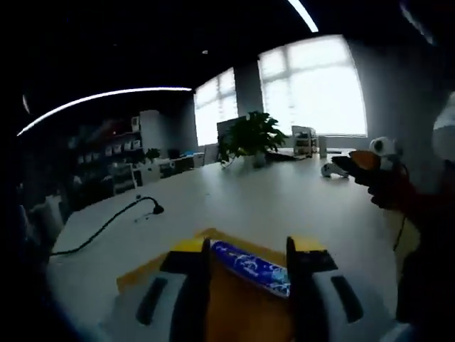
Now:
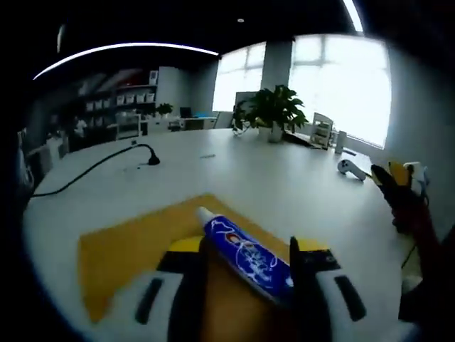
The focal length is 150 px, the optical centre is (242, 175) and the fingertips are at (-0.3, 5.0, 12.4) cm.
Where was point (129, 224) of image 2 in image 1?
[150, 264]
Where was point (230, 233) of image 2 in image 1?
[236, 255]
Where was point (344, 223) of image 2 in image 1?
[334, 224]
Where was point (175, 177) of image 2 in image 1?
[181, 220]
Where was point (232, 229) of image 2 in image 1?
[237, 252]
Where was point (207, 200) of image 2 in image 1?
[211, 234]
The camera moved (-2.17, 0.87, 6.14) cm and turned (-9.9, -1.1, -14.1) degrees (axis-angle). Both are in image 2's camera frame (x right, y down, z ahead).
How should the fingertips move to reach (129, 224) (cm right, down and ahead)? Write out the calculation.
In image 1: (150, 264)
Lens distortion: too large to triangulate
Depth ≈ 13.7 cm
Right of the camera ≈ -13.8 cm
Down from the camera ≈ 6.0 cm
From the fingertips = (right, down, depth) − fingertips = (-13.8, 6.0, 13.7) − (-0.3, 5.0, 12.4) = (-13.5, 1.0, 1.3) cm
If I closed now, would that point be between the fingertips? no
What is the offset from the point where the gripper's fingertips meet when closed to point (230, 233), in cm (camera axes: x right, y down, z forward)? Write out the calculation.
In image 1: (236, 255)
Lens distortion: too large to triangulate
Depth ≈ 13.1 cm
Right of the camera ≈ -1.1 cm
Down from the camera ≈ 5.3 cm
From the fingertips = (right, down, depth) − fingertips = (-1.1, 5.3, 13.1) − (-0.3, 5.0, 12.4) = (-0.8, 0.3, 0.7) cm
If I closed now, would that point be between the fingertips? maybe
